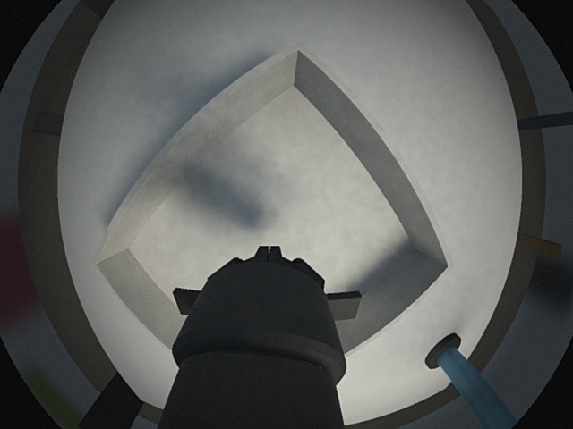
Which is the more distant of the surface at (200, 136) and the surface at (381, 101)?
the surface at (381, 101)

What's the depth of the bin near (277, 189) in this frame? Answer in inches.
about 7.2 inches

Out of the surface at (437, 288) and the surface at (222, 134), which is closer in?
the surface at (222, 134)

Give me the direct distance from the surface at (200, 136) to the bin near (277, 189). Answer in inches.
about 3.4 inches

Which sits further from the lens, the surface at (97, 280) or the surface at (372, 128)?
the surface at (97, 280)

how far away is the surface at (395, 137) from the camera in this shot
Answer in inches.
about 7.1 inches

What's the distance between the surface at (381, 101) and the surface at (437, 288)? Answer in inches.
about 10.5 inches

